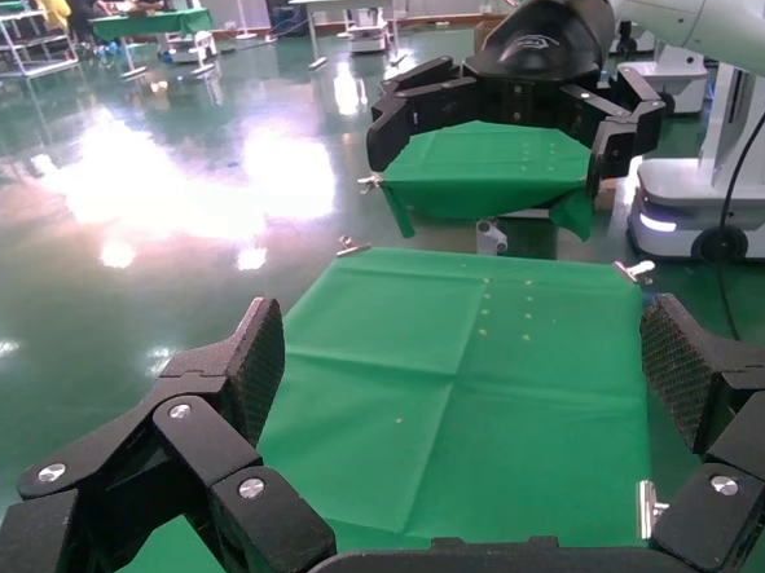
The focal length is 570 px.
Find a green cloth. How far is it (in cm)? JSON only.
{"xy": [185, 22], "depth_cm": 489.9}
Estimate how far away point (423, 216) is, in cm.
157.1
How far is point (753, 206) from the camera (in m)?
1.516
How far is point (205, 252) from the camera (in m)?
2.067
